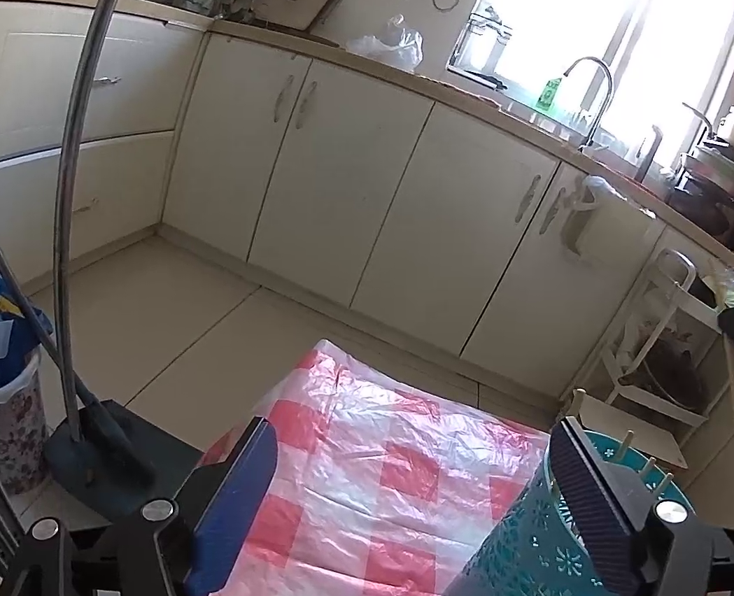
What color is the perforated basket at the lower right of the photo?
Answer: The perforated basket is teal.
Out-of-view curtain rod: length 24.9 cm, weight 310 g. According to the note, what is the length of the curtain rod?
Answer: The curtain rod is 24.9 cm long.
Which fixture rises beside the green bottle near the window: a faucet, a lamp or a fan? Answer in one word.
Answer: Faucet
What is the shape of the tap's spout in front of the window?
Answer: A curved, upside-down U
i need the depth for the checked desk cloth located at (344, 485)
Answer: 33.7 centimetres
